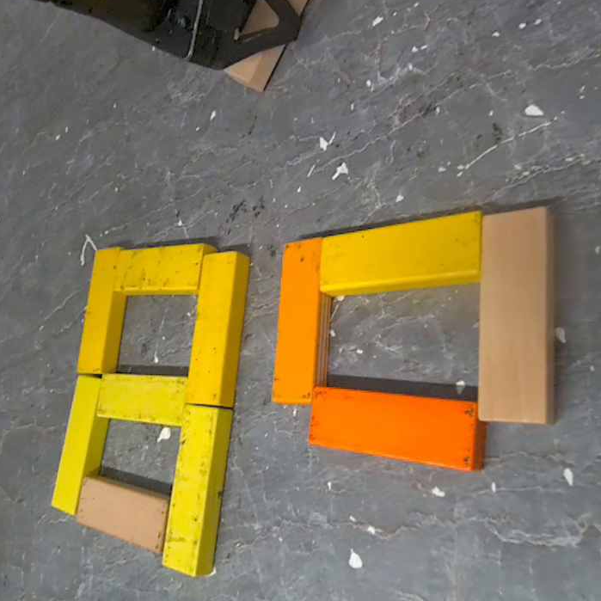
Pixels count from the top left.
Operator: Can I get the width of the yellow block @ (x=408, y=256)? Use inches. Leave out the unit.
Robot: 1.3
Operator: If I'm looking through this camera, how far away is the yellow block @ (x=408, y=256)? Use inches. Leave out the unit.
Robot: 11.5
